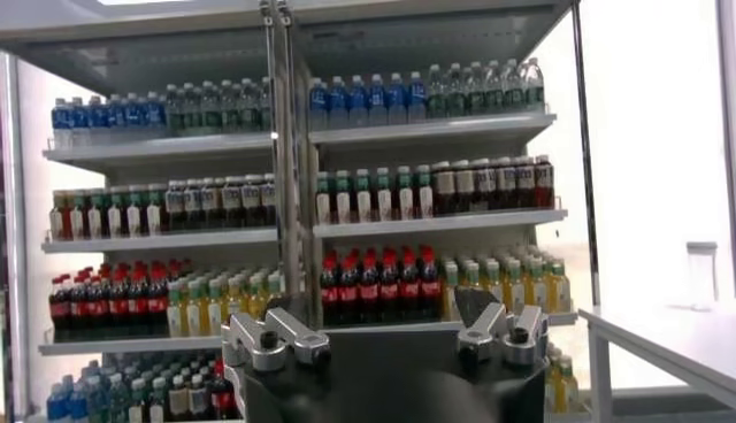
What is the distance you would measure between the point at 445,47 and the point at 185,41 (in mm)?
983

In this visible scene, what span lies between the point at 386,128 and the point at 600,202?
3.878 ft

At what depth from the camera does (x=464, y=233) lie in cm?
163.5

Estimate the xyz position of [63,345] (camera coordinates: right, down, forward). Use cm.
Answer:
(-107.6, 45.1, 131.8)

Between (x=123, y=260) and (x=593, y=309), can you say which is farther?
(x=123, y=260)

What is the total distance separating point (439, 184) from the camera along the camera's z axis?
52.96 inches

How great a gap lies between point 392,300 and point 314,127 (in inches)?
26.71

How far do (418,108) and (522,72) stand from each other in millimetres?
404

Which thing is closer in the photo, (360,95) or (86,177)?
(360,95)

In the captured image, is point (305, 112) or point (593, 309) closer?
point (593, 309)

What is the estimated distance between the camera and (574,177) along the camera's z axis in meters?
1.774

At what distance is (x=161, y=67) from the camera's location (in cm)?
153.9

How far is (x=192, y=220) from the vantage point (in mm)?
1369

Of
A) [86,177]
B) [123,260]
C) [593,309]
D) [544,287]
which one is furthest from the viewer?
[86,177]

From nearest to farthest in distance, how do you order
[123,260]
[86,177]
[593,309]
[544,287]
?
1. [593,309]
2. [544,287]
3. [123,260]
4. [86,177]

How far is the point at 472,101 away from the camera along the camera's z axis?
1.377 meters

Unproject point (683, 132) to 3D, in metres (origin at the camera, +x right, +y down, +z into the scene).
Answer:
(1.516, -0.406, 1.842)

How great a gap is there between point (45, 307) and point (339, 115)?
6.155ft

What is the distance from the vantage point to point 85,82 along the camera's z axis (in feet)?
5.260

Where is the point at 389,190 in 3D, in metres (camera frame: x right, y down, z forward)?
(0.059, -0.091, 1.355)

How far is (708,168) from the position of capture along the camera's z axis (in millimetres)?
1841

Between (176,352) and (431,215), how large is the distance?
46.29 inches

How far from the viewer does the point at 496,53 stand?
1.585 metres
